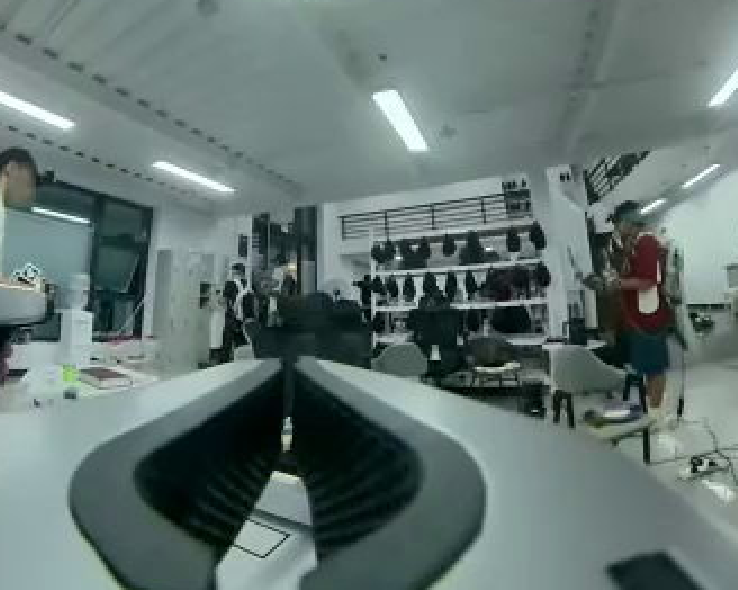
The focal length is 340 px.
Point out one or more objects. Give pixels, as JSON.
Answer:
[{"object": "table", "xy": [250, 534]}]

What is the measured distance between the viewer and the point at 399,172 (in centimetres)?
443.8

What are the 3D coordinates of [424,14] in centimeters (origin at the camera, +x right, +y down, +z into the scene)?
(44.6, -174.8, 172.9)

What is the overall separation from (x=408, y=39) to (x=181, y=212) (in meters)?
4.144

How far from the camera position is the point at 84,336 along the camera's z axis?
318.2cm

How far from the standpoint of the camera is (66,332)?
305.7cm

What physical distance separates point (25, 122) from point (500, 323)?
5.525 meters

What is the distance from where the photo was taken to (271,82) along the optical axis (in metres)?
2.284

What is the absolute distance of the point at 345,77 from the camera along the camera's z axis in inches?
79.62

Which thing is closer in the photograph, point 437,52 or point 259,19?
point 259,19

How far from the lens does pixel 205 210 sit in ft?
16.009

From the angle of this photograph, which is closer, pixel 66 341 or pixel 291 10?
pixel 291 10

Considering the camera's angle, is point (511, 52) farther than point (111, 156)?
No

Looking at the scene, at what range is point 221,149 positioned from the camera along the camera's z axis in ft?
11.017

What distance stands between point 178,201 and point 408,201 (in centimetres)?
442.7

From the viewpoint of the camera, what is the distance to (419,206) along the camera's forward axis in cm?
687.4

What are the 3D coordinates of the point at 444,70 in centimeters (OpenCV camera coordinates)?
(68.6, -174.3, 236.5)

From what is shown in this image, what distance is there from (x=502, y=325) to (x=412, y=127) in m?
2.268
